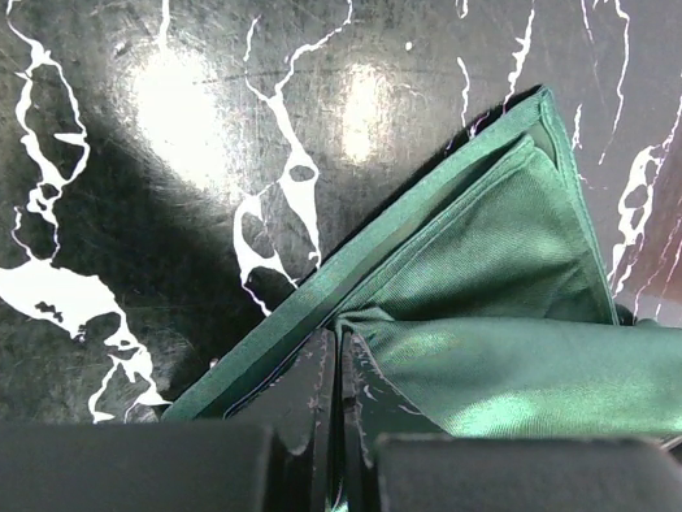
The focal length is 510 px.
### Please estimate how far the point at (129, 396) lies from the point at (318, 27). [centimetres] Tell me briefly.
That's roughly 10.3 centimeters.

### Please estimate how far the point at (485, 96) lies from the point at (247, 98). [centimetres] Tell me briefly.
That's roughly 7.4 centimeters.

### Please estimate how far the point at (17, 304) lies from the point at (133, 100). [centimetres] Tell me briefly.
That's roughly 5.1 centimeters.

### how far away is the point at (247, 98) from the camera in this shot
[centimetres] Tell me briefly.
Looks like 11.9 centimeters.

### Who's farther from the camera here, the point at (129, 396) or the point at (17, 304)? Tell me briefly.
The point at (129, 396), it's more distant.

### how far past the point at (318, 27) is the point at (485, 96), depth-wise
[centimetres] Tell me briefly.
3.2 centimeters more distance.

